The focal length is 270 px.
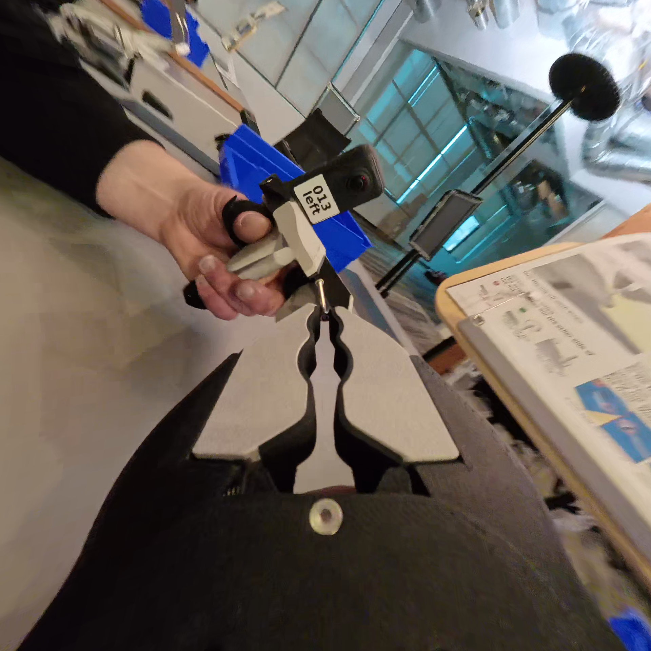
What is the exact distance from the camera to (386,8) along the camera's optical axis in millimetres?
3959

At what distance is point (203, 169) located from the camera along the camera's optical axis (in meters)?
0.533

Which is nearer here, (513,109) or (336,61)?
(513,109)

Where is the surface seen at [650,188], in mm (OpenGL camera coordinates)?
(3383, 1428, -2843)

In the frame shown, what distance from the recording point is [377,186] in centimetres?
24.4

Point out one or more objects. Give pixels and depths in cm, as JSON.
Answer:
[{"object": "small silver screw", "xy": [321, 294], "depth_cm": 15.2}]

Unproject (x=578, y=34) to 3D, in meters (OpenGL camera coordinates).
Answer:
(2.082, 2.397, -2.249)

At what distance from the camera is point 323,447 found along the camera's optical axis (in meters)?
0.274

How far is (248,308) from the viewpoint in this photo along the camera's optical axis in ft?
0.690

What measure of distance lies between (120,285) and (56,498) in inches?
6.64

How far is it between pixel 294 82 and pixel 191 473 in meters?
5.777

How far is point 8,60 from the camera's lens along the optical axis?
20.2 centimetres

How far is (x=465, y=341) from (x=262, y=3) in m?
5.490

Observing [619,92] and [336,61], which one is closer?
[619,92]

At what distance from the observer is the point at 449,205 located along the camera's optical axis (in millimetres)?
1292

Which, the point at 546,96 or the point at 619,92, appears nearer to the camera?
the point at 619,92

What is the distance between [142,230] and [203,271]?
0.102 metres

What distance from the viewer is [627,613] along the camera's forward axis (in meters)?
0.247
